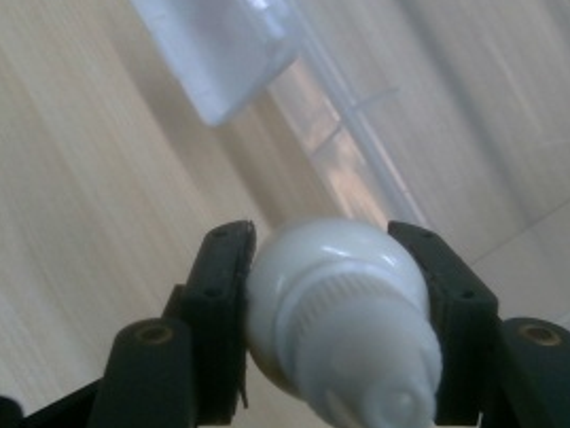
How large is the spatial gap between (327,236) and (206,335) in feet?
0.088

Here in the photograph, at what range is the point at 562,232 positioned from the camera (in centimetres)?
25.8

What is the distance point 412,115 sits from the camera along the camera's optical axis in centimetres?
24.9

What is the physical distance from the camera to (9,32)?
0.227 metres

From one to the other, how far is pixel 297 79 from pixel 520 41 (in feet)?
0.415

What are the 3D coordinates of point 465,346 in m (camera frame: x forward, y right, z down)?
(0.075, 0.029, 0.022)

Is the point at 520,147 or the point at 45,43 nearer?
the point at 45,43

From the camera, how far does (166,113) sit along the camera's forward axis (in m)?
0.234

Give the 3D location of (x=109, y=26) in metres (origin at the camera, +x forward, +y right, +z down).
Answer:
(0.232, -0.089, -0.095)

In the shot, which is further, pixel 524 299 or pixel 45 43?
pixel 524 299

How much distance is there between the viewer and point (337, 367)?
0.199 feet

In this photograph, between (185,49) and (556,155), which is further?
(556,155)

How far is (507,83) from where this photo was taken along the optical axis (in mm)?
256

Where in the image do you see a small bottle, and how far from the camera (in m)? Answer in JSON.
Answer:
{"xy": [340, 318], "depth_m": 0.064}

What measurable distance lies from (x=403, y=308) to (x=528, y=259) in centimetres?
22.3

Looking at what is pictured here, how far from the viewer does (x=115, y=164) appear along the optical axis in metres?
0.230

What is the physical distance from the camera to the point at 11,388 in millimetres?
219

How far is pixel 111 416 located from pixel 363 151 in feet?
0.688
